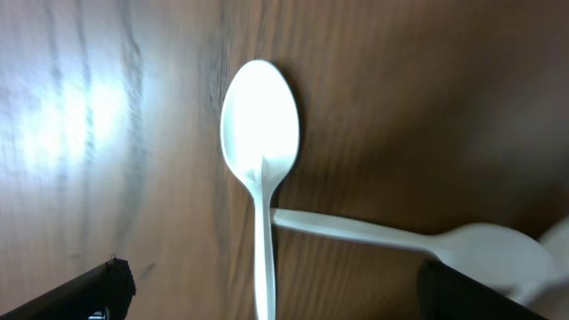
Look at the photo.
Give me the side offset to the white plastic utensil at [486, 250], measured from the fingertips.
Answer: 0.125 m right.
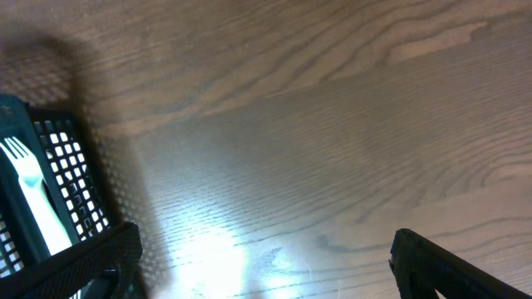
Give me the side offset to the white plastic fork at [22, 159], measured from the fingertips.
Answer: 0.255 m left.
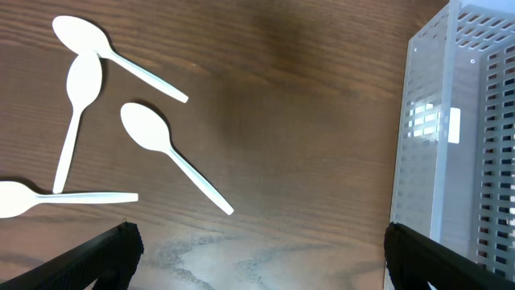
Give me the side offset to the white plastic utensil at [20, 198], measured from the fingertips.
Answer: 0.257 m left.
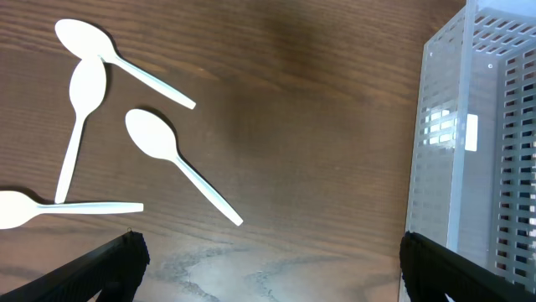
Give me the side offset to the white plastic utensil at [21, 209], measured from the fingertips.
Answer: 0.257 m left.
